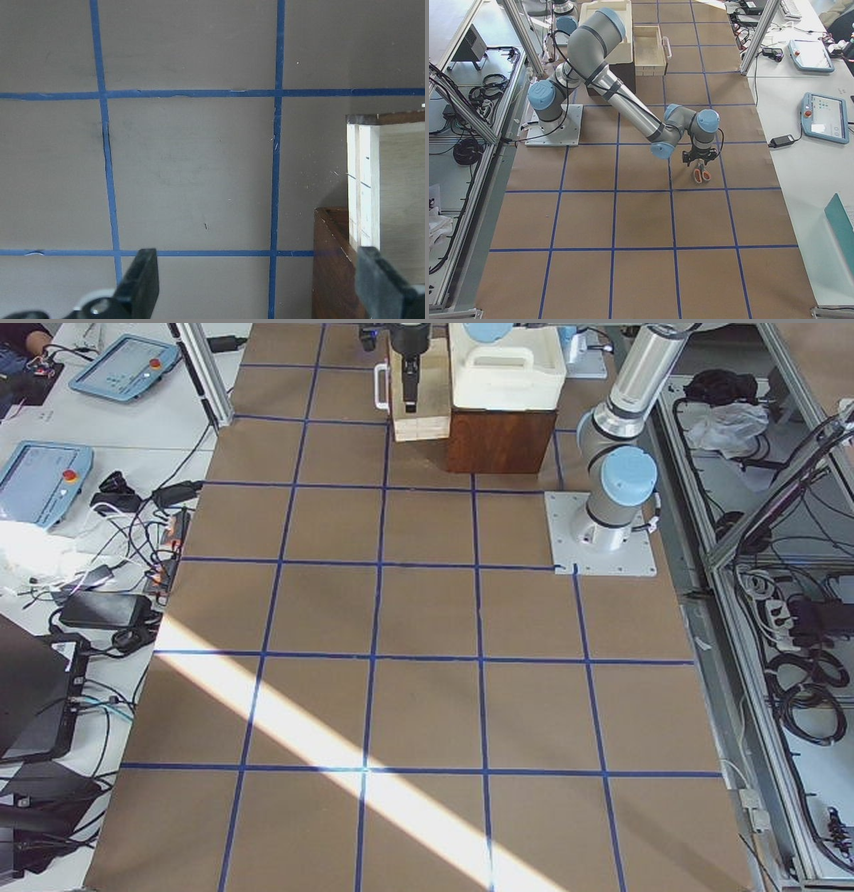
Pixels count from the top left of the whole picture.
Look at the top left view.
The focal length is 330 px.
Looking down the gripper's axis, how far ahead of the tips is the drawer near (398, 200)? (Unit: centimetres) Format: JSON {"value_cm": 18.9}
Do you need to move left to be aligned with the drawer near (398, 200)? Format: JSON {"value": false}
